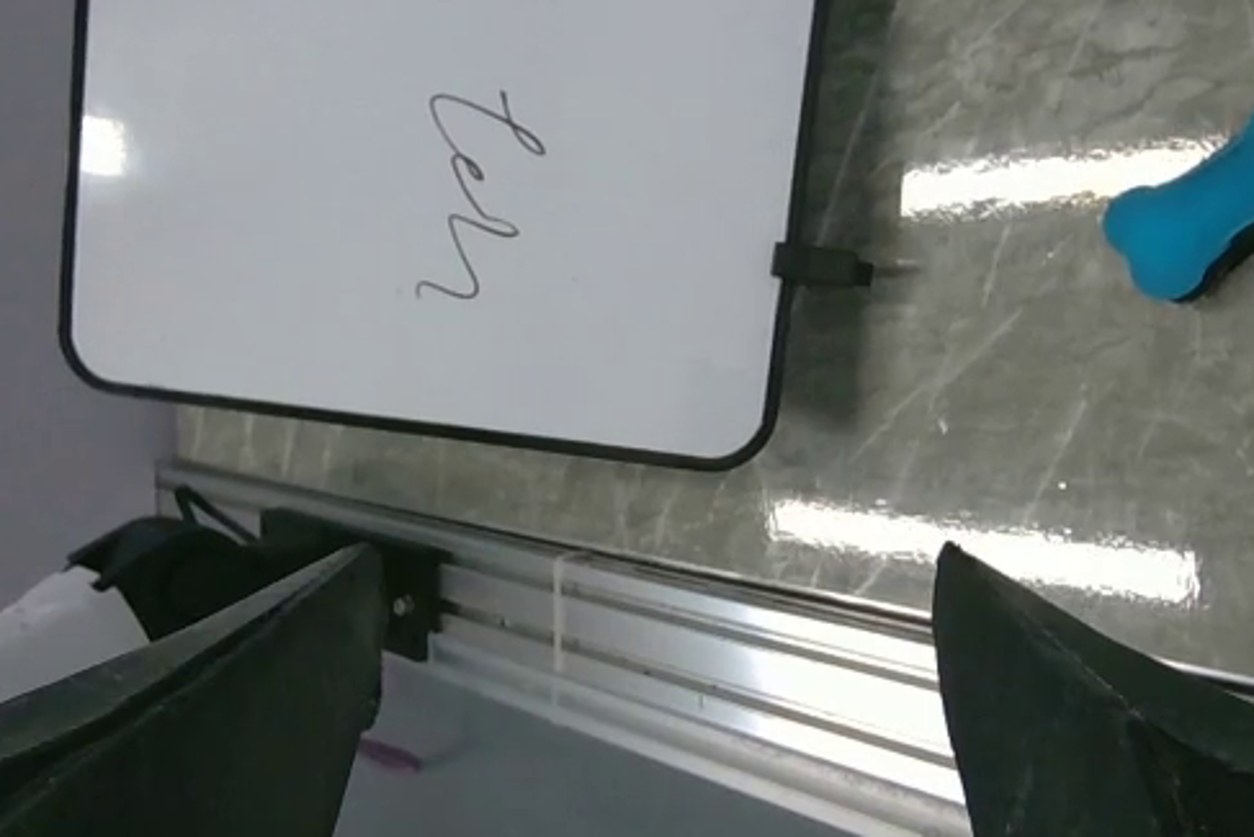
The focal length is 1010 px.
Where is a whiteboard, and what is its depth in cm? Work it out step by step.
Pixel: (439, 101)
Endpoints: (76, 108), (795, 149)
Size in pixels = sqrt((795 - 76)^2 + (149 - 108)^2) = 720 px
True size: about 29.0 cm
Depth = focal length * true size / size in pixels = 1010 * 29.0 / 720 = 40.7 cm
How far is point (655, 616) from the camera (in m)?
0.495
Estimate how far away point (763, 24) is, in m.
0.375
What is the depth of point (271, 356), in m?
0.408
